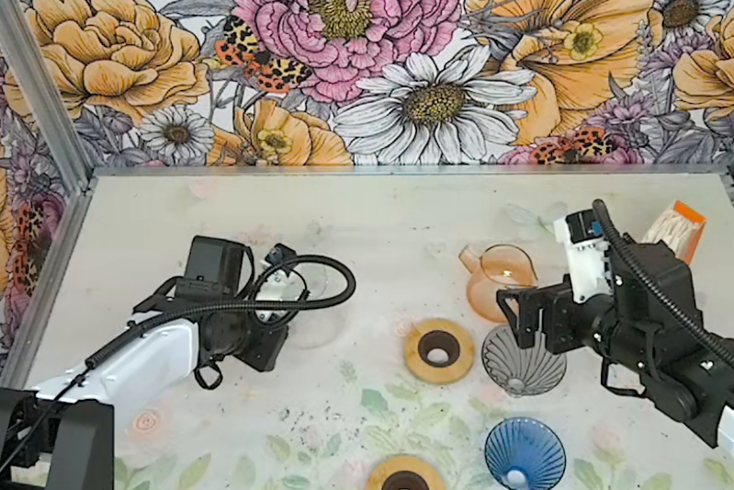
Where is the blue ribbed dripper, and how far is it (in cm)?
(525, 456), 88.3 cm
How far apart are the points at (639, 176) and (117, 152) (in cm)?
93.5
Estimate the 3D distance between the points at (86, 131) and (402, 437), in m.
0.759
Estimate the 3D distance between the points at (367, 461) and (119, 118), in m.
0.716
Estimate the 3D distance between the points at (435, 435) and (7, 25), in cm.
84.4
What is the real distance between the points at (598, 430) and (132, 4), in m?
0.898
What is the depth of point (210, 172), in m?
1.278
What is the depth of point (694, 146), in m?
1.260
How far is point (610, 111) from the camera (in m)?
1.192
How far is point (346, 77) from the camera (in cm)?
113.1
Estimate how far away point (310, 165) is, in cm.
128.0
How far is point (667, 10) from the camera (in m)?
1.043
